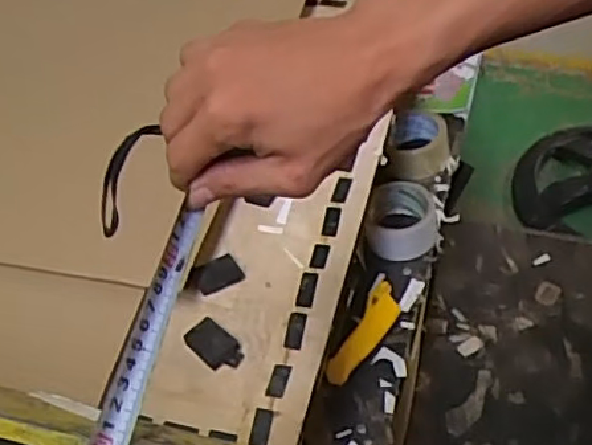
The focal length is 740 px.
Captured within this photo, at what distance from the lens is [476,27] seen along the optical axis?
35.2 cm

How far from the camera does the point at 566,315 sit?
1.532 m

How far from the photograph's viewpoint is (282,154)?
35.8 cm

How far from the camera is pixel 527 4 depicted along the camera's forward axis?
1.156ft

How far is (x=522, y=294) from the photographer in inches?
61.71

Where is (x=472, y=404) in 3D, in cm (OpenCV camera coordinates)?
(33.1, 34.3, 140.7)

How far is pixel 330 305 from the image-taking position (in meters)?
0.708

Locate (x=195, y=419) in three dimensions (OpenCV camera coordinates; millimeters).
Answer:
(-88, 171, 643)

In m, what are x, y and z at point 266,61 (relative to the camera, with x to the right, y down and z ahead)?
(-0.014, -0.077, 0.356)

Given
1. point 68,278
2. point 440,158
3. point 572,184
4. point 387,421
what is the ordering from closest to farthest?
point 68,278 → point 387,421 → point 440,158 → point 572,184

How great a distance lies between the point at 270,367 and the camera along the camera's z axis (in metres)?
0.668

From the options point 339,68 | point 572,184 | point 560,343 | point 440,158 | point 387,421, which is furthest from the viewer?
point 572,184

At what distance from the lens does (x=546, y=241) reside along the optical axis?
5.452 feet

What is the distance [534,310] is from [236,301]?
3.268 ft

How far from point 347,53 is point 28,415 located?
239 millimetres

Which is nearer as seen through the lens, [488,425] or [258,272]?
[258,272]

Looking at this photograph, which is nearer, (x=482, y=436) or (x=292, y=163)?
(x=292, y=163)

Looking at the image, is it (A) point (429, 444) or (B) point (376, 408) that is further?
(A) point (429, 444)

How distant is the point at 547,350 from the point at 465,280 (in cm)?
21.8

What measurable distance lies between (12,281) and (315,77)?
1.538 ft

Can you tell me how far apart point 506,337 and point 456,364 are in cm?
12.6

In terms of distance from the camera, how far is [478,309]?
153.7 cm

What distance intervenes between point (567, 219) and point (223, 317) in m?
1.407
